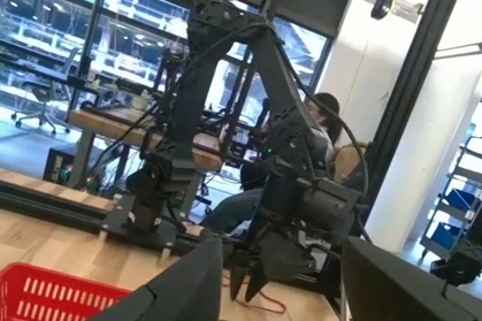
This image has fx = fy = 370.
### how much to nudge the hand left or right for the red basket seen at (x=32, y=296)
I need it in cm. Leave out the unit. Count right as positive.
-23.6

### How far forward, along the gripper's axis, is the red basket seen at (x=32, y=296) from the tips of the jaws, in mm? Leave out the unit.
220

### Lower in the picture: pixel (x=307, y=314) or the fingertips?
pixel (x=307, y=314)

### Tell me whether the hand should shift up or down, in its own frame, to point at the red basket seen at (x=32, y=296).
down

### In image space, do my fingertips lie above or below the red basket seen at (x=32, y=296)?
above

